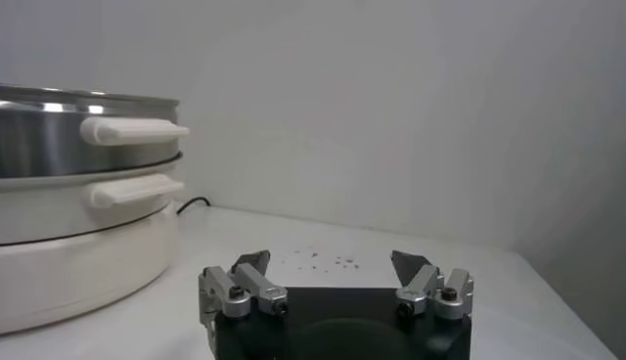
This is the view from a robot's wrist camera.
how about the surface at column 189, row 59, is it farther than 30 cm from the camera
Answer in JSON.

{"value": true}

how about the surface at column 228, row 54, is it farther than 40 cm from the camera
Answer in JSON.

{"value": true}

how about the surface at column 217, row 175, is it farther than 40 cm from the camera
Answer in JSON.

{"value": true}

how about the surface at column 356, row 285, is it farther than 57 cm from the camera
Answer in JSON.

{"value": false}

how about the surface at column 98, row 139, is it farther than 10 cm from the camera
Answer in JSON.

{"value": true}

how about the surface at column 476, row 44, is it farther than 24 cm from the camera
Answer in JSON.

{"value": true}

